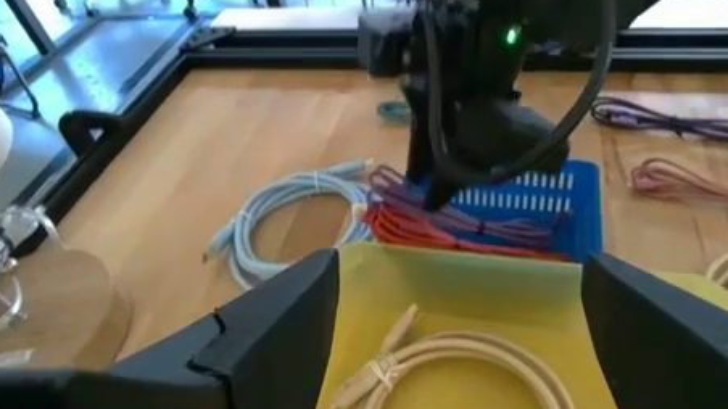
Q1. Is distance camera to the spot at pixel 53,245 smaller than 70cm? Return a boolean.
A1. true

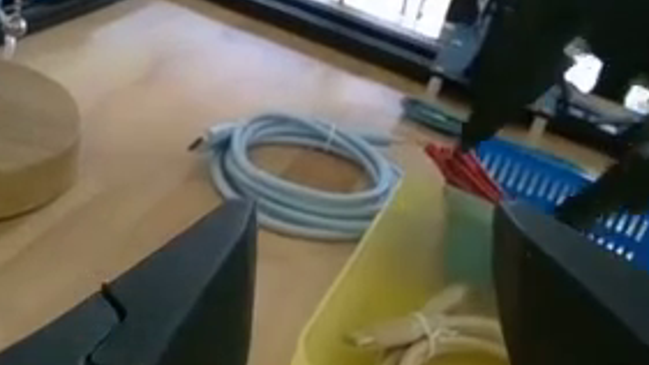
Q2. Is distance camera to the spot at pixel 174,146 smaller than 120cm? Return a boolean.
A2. true

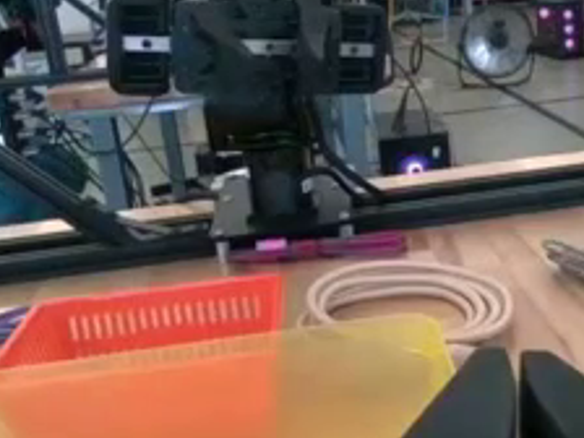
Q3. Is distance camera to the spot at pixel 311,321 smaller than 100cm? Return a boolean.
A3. true

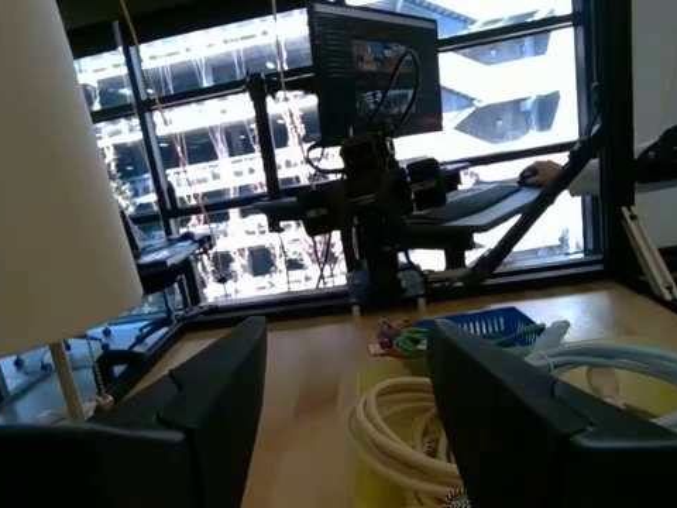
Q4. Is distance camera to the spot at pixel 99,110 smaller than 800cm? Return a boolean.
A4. true

